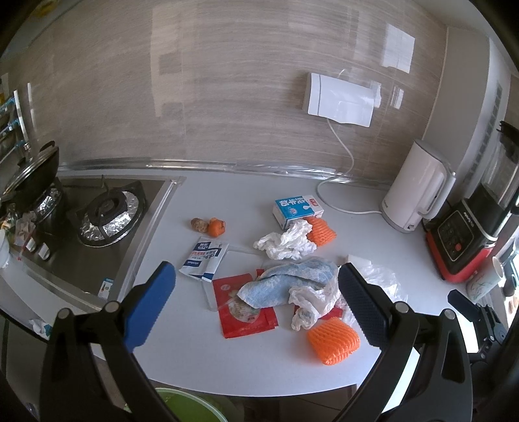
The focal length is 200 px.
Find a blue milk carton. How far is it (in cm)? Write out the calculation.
Location: (297, 209)
Edge pixels: (274, 217), (317, 201)
Span in the image = √((317 − 274)² + (217 − 201)²) = 46 px
Actual span ≈ 11.5 cm
Distance = focal length × actual span ÷ span in the image = 200 × 11.5 ÷ 46 = 50.0 cm
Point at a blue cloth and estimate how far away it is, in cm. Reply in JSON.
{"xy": [292, 282], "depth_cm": 32.7}
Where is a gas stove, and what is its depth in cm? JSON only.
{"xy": [107, 214], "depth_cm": 39.3}
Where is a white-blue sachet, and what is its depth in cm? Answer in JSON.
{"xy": [204, 258], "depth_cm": 37.3}
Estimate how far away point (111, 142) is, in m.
0.539
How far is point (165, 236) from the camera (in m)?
0.419
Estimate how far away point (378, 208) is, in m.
0.558
